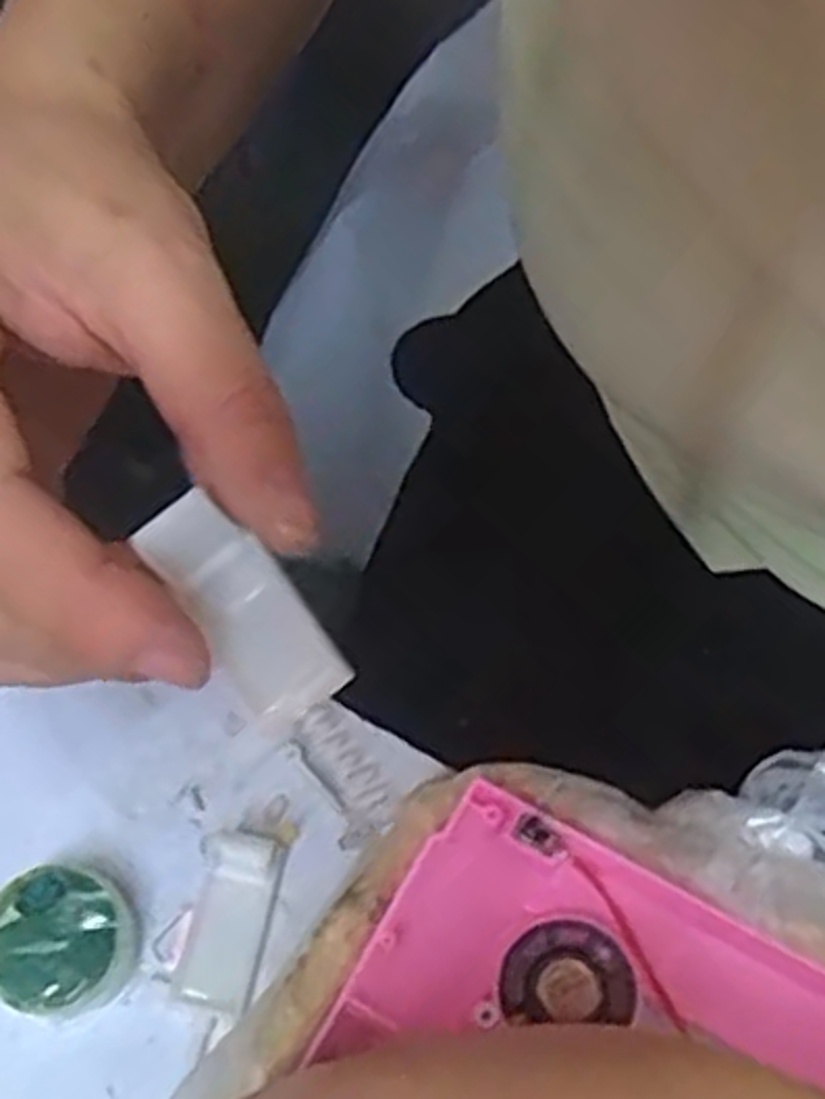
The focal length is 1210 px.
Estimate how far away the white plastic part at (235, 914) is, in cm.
29.2
